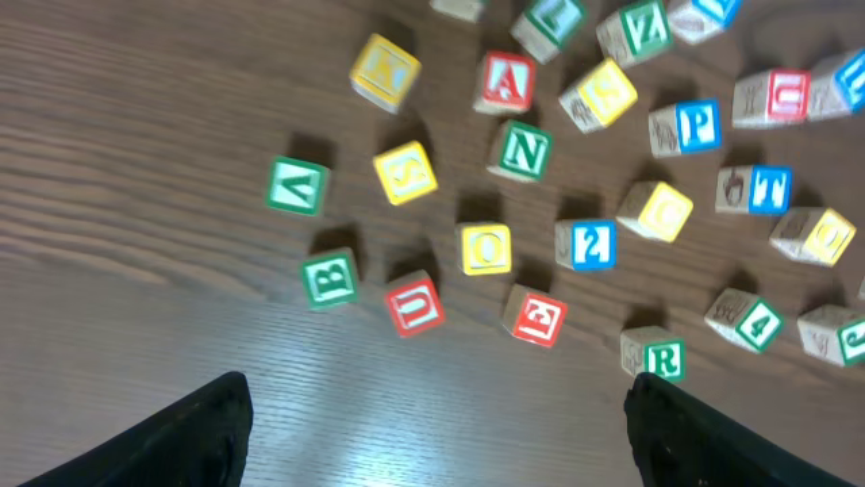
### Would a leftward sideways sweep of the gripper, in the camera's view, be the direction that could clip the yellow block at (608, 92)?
No.

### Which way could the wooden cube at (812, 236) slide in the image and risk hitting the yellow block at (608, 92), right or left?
Left.

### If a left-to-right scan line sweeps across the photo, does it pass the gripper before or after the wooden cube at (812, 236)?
Before.

